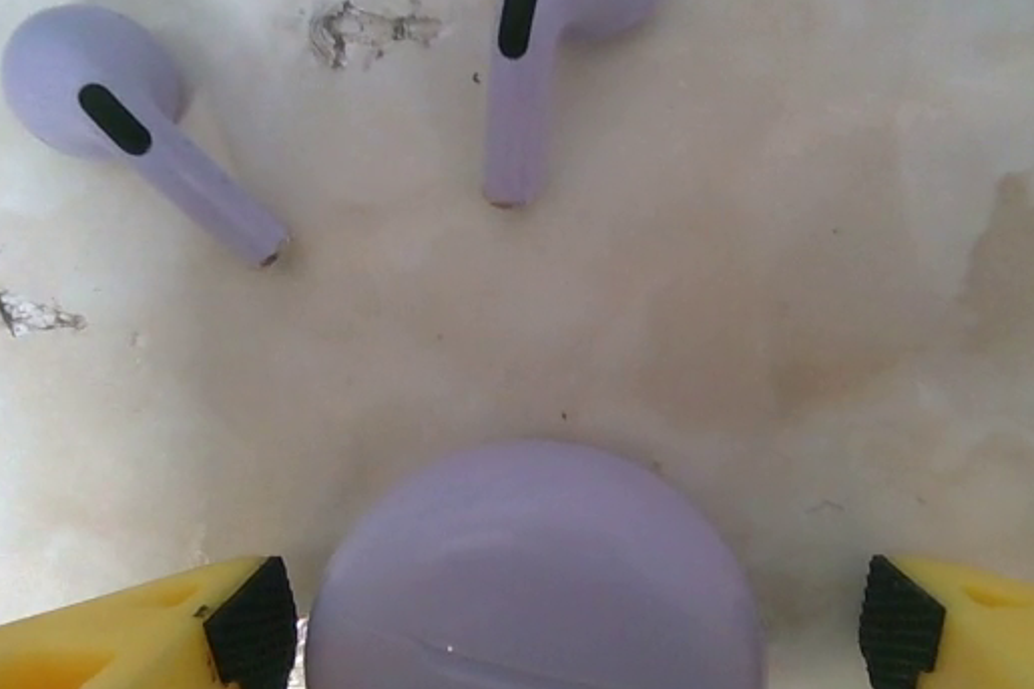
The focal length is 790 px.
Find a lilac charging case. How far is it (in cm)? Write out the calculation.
Pixel: (533, 609)
Edges: (314, 606), (755, 606)
Span in the image = 755 − 314 = 441 px
True span ≈ 4.7 cm
Depth = focal length × true span / span in the image = 790 × 4.7 / 441 = 8.4 cm
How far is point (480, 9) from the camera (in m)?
0.084
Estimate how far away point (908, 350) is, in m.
0.088
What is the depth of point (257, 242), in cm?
8.5
